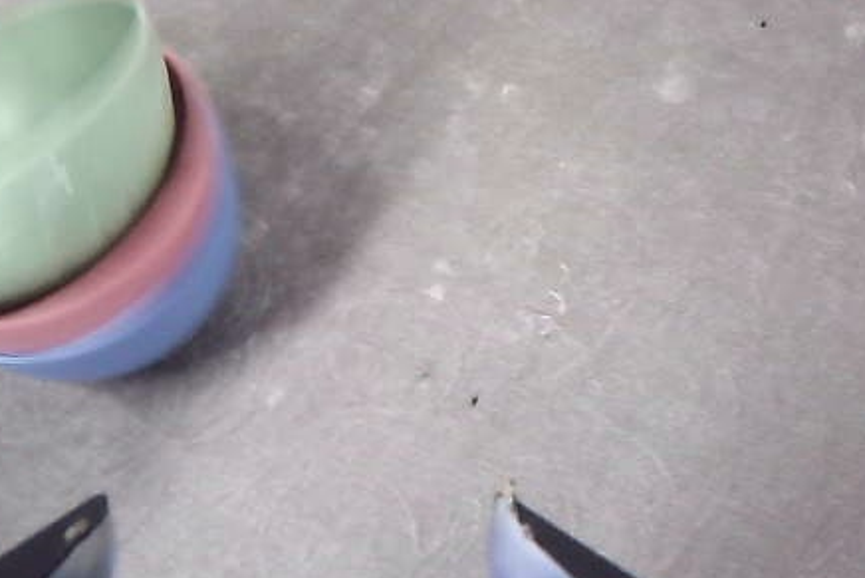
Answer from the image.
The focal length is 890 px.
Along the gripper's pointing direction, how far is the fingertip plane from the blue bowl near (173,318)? About 18.7cm.
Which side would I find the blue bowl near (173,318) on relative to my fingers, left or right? Left.
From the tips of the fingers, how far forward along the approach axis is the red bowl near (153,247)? About 17.0cm.
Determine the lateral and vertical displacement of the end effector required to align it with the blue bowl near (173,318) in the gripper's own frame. Left by 4.6cm and down by 3.5cm.
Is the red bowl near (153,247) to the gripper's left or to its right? Left.
